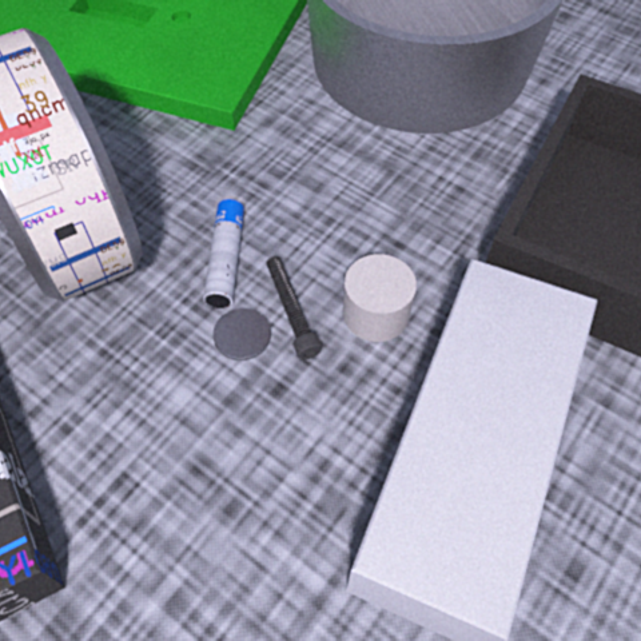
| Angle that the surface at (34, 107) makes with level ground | 23° |
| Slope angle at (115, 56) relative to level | 0° |
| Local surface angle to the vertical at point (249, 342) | 90° |
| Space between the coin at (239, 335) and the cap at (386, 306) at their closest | 27mm |
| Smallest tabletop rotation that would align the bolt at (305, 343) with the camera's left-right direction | 70° |
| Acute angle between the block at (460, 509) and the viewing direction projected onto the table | 21° |
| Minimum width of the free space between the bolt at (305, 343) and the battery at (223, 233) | 11mm |
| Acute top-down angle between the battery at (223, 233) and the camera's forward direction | 1° |
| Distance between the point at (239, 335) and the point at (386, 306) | 53mm |
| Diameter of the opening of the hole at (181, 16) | 9mm |
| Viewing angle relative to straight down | 31° |
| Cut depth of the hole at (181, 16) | 3mm |
